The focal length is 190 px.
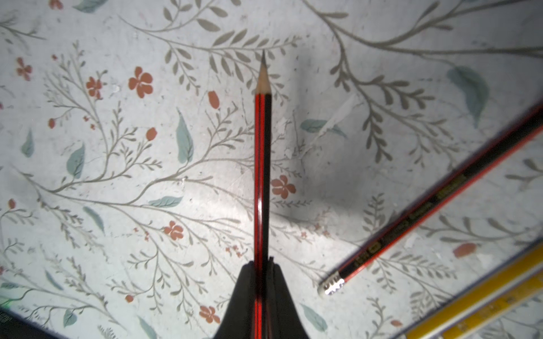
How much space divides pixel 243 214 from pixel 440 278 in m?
0.120

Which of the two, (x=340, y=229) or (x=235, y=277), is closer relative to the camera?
(x=340, y=229)

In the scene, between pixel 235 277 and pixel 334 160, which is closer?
pixel 334 160

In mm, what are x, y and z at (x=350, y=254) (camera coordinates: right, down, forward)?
(53, 51, 116)

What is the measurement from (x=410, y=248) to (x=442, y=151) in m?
0.053

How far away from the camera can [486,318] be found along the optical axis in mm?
103

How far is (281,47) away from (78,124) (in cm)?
14.9

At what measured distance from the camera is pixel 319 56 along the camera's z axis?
94 millimetres

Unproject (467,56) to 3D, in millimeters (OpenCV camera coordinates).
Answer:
(88, -44, 82)

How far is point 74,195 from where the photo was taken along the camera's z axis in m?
0.153

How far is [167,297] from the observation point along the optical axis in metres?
0.161

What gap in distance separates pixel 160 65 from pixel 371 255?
15.9 cm

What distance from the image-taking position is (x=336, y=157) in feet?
0.340

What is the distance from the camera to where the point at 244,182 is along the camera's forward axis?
0.390ft

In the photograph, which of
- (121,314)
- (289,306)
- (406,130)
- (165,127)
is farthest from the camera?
(121,314)

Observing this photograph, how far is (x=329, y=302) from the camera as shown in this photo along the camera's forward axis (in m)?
0.128

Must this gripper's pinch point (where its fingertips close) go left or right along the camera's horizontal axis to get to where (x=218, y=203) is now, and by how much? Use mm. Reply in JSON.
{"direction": "left", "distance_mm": 30}

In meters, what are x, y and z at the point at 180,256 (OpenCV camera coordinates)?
(-0.064, 0.065, 0.146)

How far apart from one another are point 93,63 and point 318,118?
0.143 metres

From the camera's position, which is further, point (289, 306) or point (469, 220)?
point (469, 220)

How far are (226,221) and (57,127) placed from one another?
0.141 meters

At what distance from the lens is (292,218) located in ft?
0.388

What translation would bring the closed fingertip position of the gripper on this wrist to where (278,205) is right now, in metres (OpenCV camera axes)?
(0.009, -0.028, 0.023)

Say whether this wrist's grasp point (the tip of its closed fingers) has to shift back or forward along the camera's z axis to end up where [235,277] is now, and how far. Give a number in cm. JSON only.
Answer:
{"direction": "forward", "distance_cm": 4.5}

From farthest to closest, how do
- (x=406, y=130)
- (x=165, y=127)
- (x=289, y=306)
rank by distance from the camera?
(x=165, y=127) → (x=406, y=130) → (x=289, y=306)

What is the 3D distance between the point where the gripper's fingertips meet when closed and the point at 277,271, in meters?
0.012

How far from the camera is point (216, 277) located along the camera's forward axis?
14.4cm
